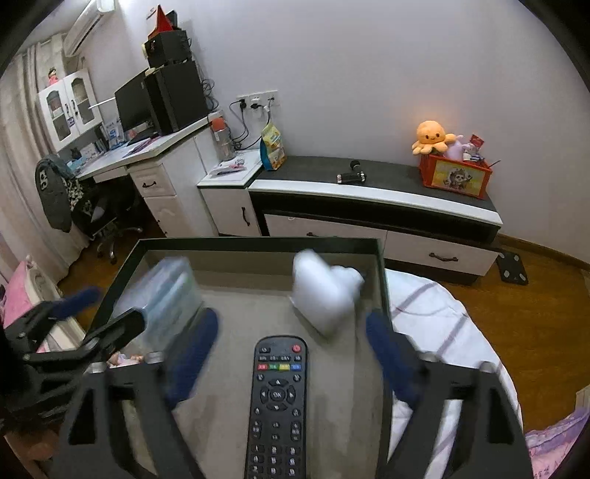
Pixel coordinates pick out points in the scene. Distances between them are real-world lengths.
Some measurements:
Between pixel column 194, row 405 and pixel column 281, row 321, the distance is 4.6 in.
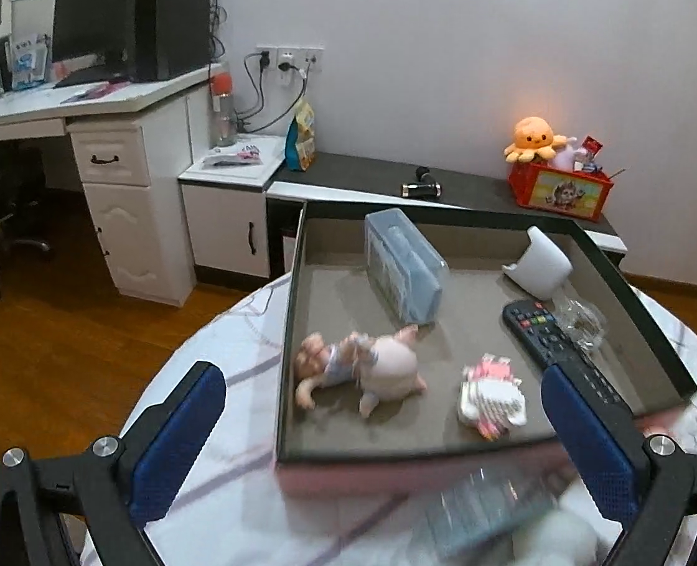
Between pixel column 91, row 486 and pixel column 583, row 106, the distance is 59.3 in.
